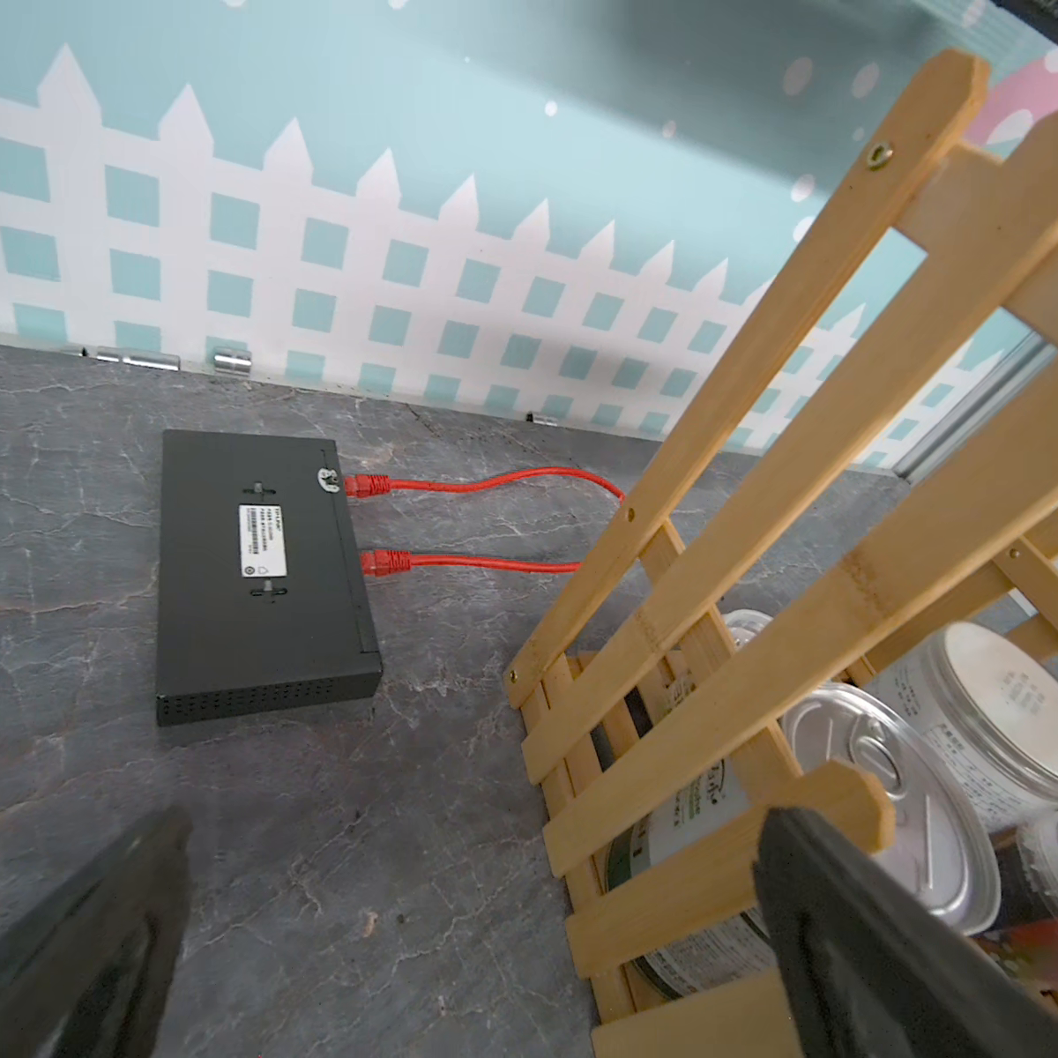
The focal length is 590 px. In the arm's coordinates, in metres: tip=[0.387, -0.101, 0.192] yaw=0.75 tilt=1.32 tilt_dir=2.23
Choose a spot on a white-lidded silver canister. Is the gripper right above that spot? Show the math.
White-lidded silver canister: pixel (938, 857)
Where the gripper would land: (310, 1045)
Offset right in the picture: about 0.170 m
Offset up in the picture: about 0.031 m
Picture right, in the arm's axes = (cos(yaw), sin(yaw)) = (cos(0.75), sin(0.75)) = (0.732, 0.682)
Picture up, in the arm's axes = (-sin(yaw), cos(yaw)) = (-0.682, 0.732)
Move = offset right * picture right + offset up * picture up = 0.170 * (0.732, 0.682) + 0.031 * (-0.682, 0.732) = (0.103, 0.139) m
New position = tip + move = (0.387, -0.101) + (0.103, 0.139) = (0.490, 0.038) m
Distance to move = sqrt(0.103^2 + 0.139^2) = 0.173 m
Lined up (within 0.02 m)? 0.173 >= 0.02, so no
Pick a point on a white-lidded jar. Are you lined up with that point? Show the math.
White-lidded jar: pixel (1009, 729)
Where the gripper would land: (310, 1045)
Offset right in the picture: about 0.273 m
Offset up in the picture: about 0.095 m
Picture right, in the arm's axes = (cos(yaw), sin(yaw)) = (cos(0.75), sin(0.75)) = (0.732, 0.682)
Picture up, in the arm's axes = (-sin(yaw), cos(yaw)) = (-0.682, 0.732)
Move = offset right * picture right + offset up * picture up = 0.273 * (0.732, 0.682) + 0.095 * (-0.682, 0.732) = (0.135, 0.256) m
New position = tip + move = (0.387, -0.101) + (0.135, 0.256) = (0.522, 0.155) m
Distance to move = sqrt(0.135^2 + 0.256^2) = 0.289 m
Lined up (within 0.02 m)? 0.289 >= 0.02, so no
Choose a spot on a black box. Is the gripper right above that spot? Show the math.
Black box: pixel (268, 637)
Where the gripper would land: (310, 1045)
Offset right in the picture: about -0.049 m
Offset up in the picture: about 0.132 m
Picture right, in the arm's axes = (cos(yaw), sin(yaw)) = (cos(0.75), sin(0.75)) = (0.732, 0.682)
Picture up, in the arm's axes = (-sin(yaw), cos(yaw)) = (-0.682, 0.732)
Move = offset right * picture right + offset up * picture up = -0.049 * (0.732, 0.682) + 0.132 * (-0.682, 0.732) = (-0.126, 0.063) m
New position = tip + move = (0.387, -0.101) + (-0.126, 0.063) = (0.261, -0.038) m
Distance to move = sqrt((-0.126)^2 + 0.063^2) = 0.141 m
Lined up (within 0.02 m)? 0.141 >= 0.02, so no
